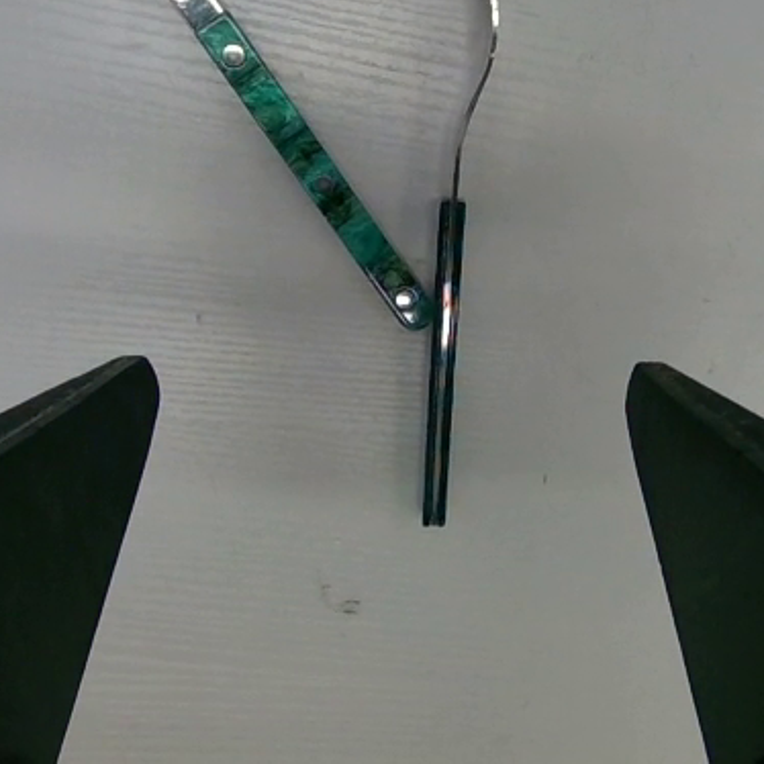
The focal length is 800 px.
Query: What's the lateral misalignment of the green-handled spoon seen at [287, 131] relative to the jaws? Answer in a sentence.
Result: Lining my fingers up with the green-handled spoon seen at [287, 131] takes a sideways move of 1.4 inches left.
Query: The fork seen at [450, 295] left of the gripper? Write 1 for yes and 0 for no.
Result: 0
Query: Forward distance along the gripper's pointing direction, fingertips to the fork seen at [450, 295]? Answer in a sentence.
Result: Ignoring sideways offset, the fork seen at [450, 295] is ahead of the fingertips along the gripper's pointing direction by 3.2 inches.
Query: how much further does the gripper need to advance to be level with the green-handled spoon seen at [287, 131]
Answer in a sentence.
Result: The axial distance from the jaws to the green-handled spoon seen at [287, 131] is 4.2 inches.
